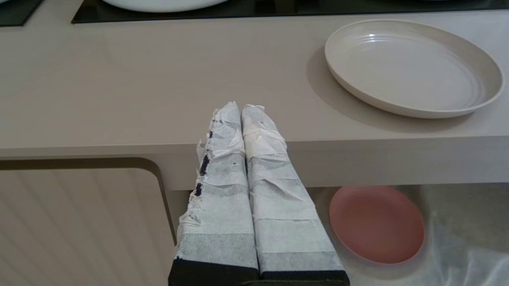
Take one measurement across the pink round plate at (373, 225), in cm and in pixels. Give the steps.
True size ≈ 19.7 cm
Edges: (332, 225), (424, 225)
Apparent size = 424 − 332 = 92 px
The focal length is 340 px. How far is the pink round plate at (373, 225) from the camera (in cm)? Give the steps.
Depth = focal length × true size / apparent size = 340 × 19.7 / 92 = 72.8 cm
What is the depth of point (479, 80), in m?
0.402
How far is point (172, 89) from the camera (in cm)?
41.1
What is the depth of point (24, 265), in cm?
52.7
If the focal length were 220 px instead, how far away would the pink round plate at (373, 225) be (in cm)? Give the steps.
Depth = focal length × true size / apparent size = 220 × 19.7 / 92 = 47.1 cm
